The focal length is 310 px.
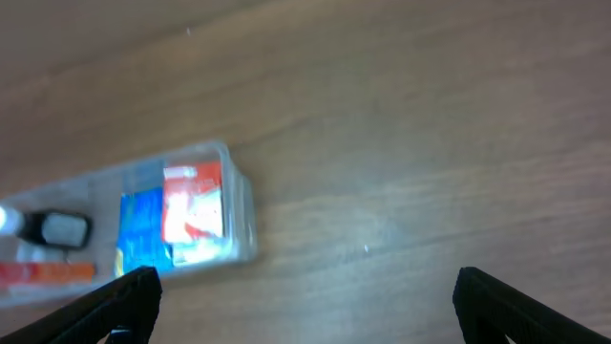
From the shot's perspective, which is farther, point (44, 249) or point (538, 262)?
point (44, 249)

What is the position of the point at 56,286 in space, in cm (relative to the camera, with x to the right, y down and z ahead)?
(-30.7, 14.4, 38.2)

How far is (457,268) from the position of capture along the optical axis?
1.085ft

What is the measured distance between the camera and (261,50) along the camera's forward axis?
507 millimetres

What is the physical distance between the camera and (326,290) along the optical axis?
355 mm

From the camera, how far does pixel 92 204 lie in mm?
446

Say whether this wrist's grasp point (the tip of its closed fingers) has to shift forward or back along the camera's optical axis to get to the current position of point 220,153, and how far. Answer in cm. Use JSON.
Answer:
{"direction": "forward", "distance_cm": 24.2}

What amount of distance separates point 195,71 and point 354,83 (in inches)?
10.83

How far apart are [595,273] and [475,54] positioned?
28.4cm

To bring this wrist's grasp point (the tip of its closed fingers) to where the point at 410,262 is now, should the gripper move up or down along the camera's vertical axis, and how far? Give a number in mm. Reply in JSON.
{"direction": "down", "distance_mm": 67}

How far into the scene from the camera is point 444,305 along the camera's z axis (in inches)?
12.68

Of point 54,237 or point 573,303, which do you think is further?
point 54,237

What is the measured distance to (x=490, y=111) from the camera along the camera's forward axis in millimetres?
380

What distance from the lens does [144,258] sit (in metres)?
0.382

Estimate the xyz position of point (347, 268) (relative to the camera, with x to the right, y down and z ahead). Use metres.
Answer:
(0.053, 0.113, 0.358)

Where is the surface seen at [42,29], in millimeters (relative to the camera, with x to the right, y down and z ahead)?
(-459, -250, 542)

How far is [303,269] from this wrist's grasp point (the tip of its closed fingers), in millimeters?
288

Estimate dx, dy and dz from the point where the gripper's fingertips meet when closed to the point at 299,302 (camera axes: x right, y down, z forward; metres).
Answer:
(-0.004, 0.118, 0.263)

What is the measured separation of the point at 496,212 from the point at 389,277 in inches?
5.44

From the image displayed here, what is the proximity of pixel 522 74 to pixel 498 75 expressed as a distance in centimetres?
2.7

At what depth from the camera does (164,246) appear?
1.246 ft

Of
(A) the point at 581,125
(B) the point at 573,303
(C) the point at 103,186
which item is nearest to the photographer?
(B) the point at 573,303

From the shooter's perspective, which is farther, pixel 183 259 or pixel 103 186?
pixel 103 186

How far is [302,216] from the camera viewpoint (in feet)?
1.289

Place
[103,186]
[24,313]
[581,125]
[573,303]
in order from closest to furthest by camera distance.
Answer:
[573,303]
[581,125]
[103,186]
[24,313]

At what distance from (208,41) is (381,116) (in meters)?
0.338

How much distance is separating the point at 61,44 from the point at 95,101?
5.25 inches
